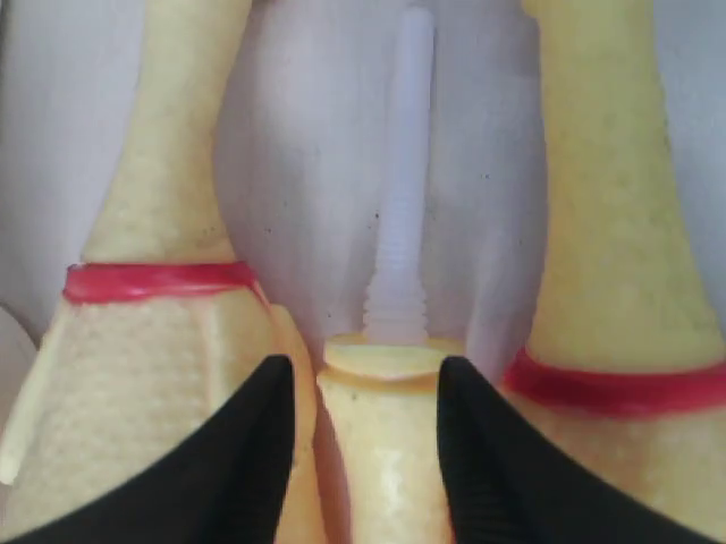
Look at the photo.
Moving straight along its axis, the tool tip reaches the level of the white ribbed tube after 49 mm.
